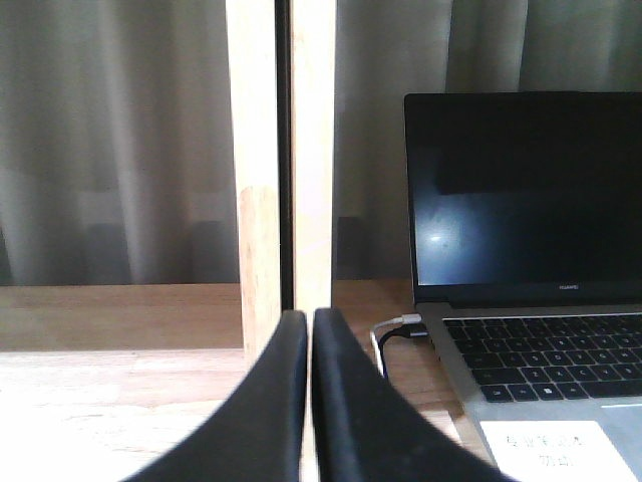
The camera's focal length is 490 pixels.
measured depth of the spot at pixel (289, 59):
0.198m
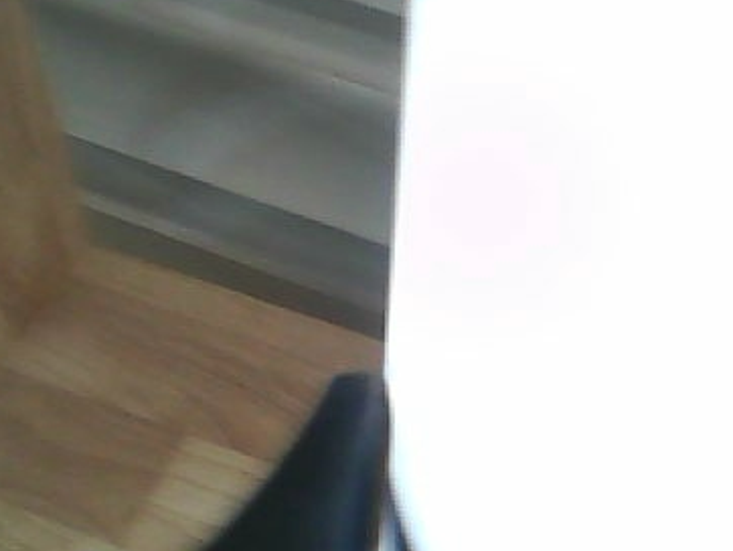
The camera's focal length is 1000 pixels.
measured depth of the spot at pixel (296, 365):
0.598m
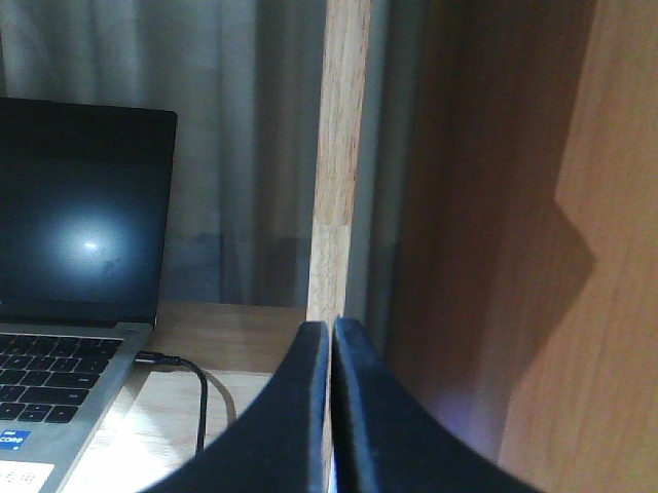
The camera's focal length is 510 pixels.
measured depth of the spot at pixel (442, 312):
0.545m
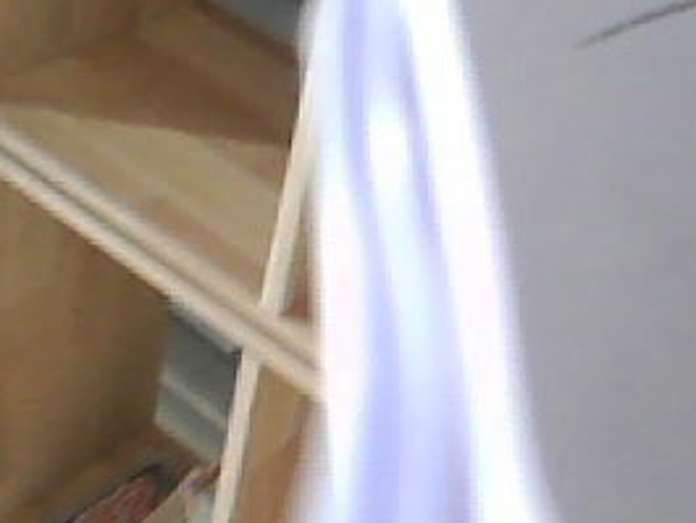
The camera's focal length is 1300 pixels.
measured depth of the spot at pixel (547, 390):
0.252m
